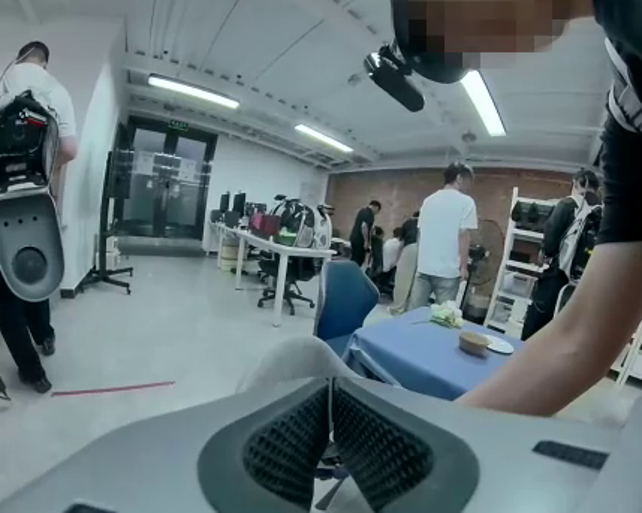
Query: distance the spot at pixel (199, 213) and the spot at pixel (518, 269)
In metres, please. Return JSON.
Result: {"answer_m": 6.07}
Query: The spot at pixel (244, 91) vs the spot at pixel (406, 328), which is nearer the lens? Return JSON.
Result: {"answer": "spot at pixel (406, 328)"}
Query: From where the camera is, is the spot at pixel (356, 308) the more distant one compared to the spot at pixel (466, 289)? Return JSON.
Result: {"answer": false}
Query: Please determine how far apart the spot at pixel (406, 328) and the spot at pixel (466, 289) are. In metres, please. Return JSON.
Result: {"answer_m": 2.43}
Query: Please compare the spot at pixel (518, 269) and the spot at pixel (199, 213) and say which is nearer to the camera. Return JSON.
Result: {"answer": "spot at pixel (518, 269)"}
